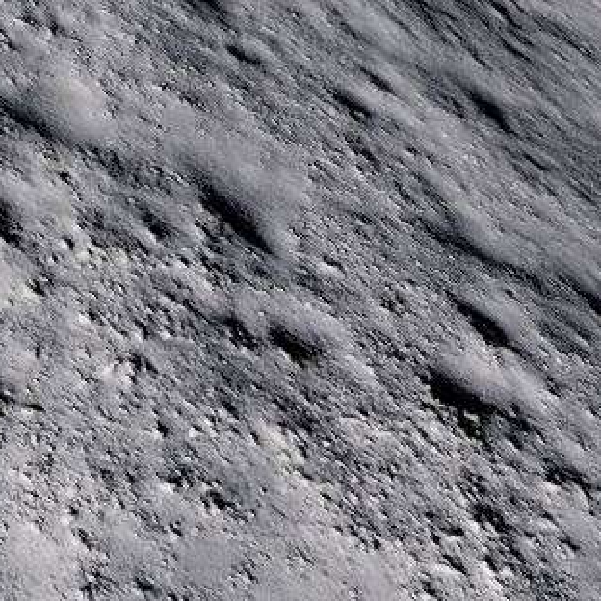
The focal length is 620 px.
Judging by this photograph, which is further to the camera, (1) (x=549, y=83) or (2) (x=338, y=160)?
(1) (x=549, y=83)

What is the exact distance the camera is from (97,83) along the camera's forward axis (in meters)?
5.67

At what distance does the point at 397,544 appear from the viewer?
3.70 meters

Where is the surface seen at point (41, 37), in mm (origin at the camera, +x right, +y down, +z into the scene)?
(-2373, -2328, 5775)

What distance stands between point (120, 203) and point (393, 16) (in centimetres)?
736

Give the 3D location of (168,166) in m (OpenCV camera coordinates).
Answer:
(-1.13, -1.08, 5.30)

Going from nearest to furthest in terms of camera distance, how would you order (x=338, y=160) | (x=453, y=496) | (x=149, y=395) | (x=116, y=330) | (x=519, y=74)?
(x=149, y=395) < (x=116, y=330) < (x=453, y=496) < (x=338, y=160) < (x=519, y=74)

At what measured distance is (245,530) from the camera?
3275 millimetres

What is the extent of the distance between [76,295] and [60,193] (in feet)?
3.28

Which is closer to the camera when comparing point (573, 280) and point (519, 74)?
point (573, 280)

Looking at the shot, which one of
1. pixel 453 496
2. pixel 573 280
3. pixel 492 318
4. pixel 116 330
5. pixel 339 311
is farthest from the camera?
pixel 573 280

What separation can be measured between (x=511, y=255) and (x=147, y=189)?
3.86 m

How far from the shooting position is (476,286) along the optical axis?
6148 millimetres

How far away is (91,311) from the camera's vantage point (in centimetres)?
386

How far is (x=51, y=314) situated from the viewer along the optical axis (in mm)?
3687

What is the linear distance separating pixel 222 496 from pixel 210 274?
1.82 m

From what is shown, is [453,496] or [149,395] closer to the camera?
[149,395]

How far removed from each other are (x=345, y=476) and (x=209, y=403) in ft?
3.24

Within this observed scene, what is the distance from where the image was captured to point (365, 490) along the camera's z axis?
3875 mm

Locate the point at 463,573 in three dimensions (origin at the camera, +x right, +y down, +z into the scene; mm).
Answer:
(988, 1684, 3759)

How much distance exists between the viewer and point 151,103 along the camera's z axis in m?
5.84

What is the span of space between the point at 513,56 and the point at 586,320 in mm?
6935

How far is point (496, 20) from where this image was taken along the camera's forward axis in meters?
13.3
